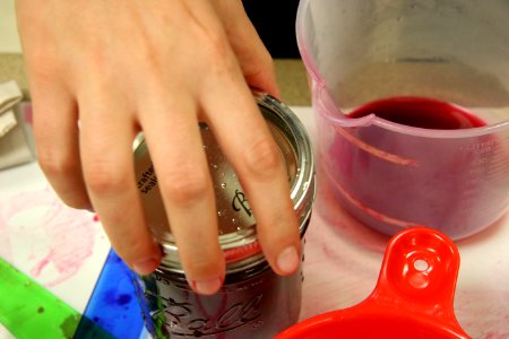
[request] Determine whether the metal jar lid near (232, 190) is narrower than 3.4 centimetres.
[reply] No
